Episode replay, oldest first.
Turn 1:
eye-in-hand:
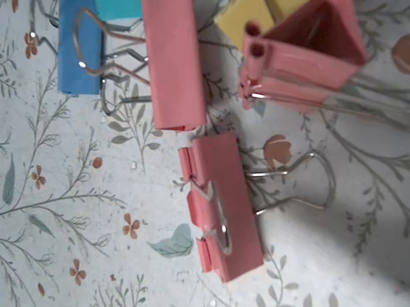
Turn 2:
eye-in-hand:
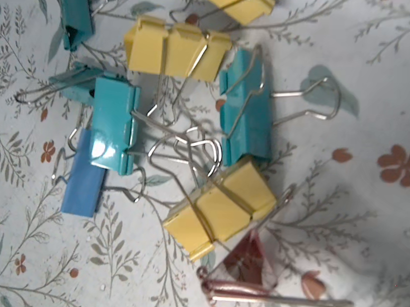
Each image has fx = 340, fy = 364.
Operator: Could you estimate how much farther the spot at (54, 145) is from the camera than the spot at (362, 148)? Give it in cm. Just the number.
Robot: 11.6
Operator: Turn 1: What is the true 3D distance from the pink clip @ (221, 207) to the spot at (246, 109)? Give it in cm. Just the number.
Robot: 3.6
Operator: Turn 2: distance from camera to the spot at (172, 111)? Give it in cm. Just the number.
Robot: 20.6
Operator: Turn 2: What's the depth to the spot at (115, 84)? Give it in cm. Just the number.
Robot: 19.4
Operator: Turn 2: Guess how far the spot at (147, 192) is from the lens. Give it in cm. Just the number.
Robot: 20.4
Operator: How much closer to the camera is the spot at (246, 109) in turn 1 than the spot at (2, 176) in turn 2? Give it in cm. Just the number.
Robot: 16.3
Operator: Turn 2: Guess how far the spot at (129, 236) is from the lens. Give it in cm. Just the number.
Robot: 20.5
